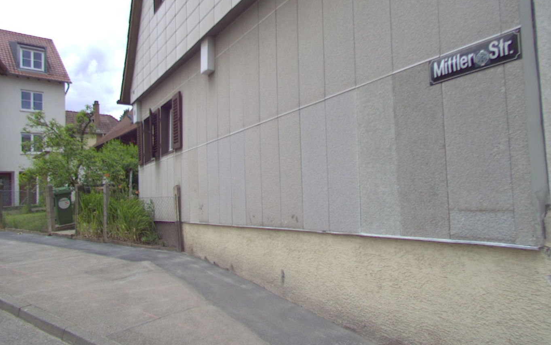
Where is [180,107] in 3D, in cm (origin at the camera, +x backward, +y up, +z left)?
(-734, 116, 176)

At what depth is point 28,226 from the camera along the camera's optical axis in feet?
33.8

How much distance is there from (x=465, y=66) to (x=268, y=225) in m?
2.74

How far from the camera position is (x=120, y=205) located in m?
8.68

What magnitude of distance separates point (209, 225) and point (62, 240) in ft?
16.6

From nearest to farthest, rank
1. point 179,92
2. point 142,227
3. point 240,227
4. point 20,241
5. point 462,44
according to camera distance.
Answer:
point 462,44, point 240,227, point 179,92, point 142,227, point 20,241

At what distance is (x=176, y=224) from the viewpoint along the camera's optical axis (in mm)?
7322

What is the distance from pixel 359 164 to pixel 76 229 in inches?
353

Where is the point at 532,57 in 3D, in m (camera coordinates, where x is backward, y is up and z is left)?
(-2.42, 0.64, -1.46)

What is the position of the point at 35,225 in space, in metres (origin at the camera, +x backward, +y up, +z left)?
(-11.09, -1.48, 6.87)

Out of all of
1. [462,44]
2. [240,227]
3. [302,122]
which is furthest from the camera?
[240,227]

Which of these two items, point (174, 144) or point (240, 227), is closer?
point (240, 227)

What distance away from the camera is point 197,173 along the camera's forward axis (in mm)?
6672

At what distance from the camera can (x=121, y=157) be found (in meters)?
13.3

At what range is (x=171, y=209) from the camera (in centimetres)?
790

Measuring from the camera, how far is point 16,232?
10.3m

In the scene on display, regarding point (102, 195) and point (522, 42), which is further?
point (102, 195)

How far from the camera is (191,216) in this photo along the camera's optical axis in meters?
6.93

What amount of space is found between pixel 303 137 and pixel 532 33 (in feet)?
7.14

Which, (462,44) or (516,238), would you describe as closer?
(516,238)

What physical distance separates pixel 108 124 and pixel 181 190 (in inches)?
1596

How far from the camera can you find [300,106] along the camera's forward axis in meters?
4.28

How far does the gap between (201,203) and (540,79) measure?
5.00 meters
